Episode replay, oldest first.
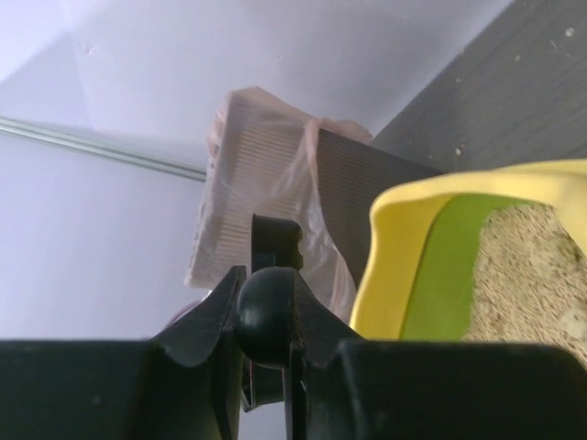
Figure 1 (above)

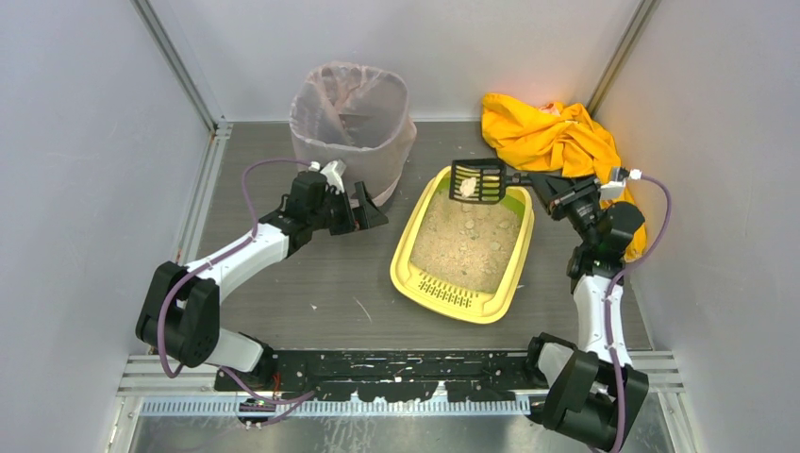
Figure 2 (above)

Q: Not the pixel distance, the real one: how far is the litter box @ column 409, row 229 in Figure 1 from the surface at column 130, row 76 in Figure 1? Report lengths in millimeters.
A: About 640 millimeters.
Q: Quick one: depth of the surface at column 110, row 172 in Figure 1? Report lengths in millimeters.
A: About 1015 millimeters.
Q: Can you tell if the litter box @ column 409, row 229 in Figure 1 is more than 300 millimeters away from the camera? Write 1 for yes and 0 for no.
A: 1
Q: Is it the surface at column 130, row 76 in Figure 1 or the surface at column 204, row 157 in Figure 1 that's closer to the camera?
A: The surface at column 130, row 76 in Figure 1.
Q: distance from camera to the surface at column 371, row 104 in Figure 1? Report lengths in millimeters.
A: About 749 millimeters.
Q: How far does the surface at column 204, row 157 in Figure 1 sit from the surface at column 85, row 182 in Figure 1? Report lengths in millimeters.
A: About 312 millimeters.
